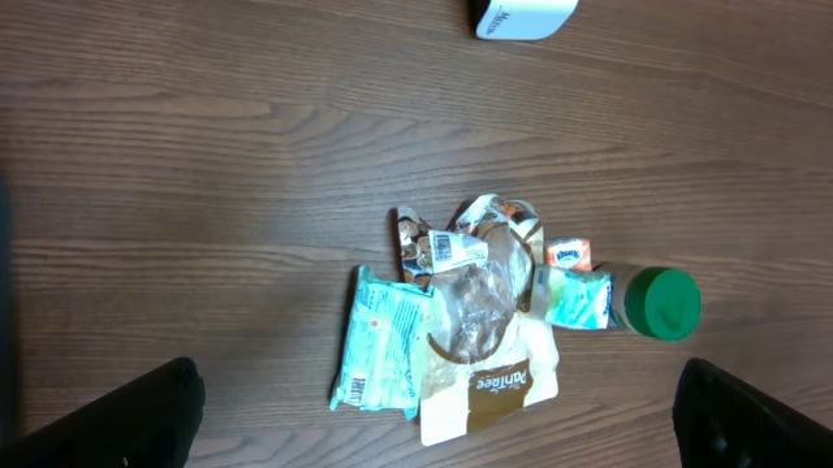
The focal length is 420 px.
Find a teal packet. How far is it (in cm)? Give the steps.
Location: (378, 385)
Edge pixels: (373, 409), (400, 283)
Span in the image = √((400 − 373)² + (409 − 283)²) = 129 px
Actual span ≈ 11.4 cm
Depth = focal length × actual span / span in the image = 420 × 11.4 / 129 = 37.1 cm
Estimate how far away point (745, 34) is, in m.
0.521
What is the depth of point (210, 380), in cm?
34.8
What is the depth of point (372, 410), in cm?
38.4
